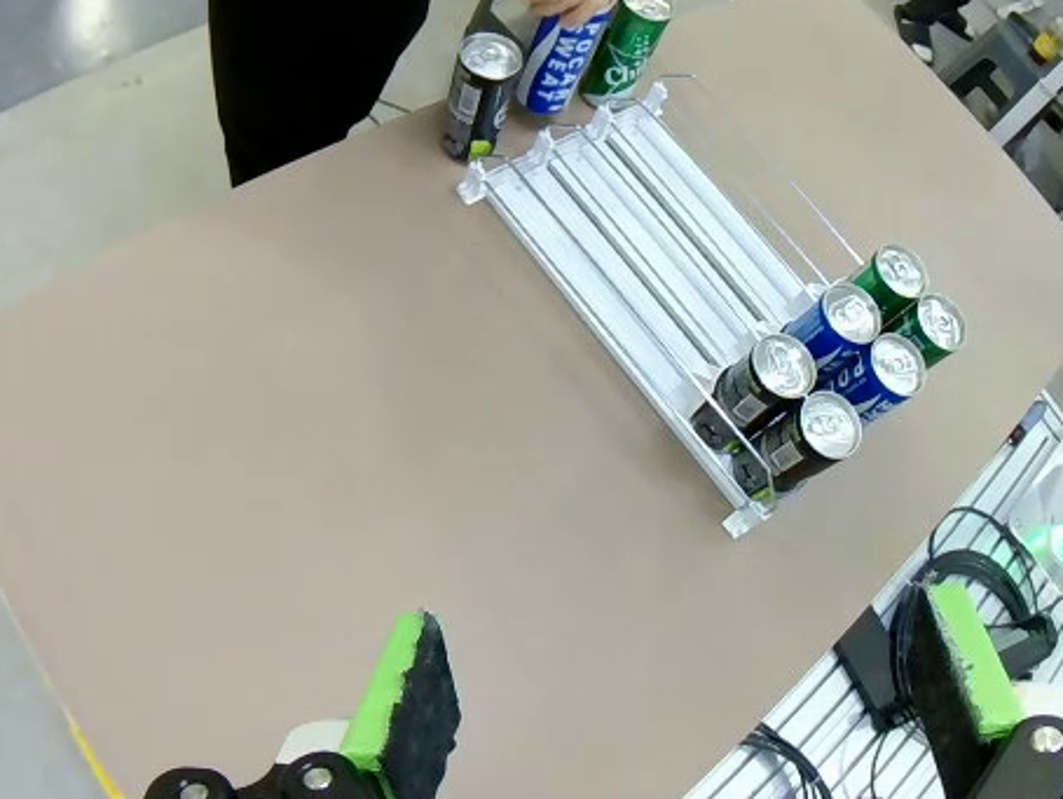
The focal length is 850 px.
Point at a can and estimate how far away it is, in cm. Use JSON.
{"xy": [488, 66], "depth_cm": 64.8}
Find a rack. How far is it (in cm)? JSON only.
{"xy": [663, 261], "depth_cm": 75.7}
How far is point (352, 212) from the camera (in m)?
0.68
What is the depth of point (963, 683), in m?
0.10
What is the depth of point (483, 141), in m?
0.72
